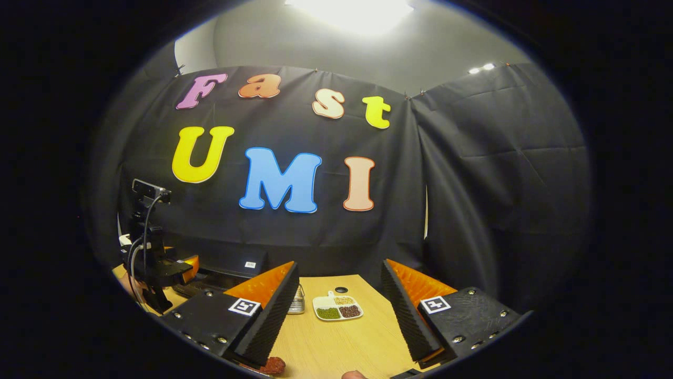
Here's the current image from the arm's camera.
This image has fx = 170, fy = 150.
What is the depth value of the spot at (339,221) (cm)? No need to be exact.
78 centimeters.
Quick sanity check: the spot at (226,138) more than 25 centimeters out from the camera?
yes
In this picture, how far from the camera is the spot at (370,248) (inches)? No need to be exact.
Maybe 32 inches.
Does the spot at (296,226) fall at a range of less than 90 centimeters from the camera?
yes
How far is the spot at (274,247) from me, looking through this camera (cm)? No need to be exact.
Around 67 centimeters.
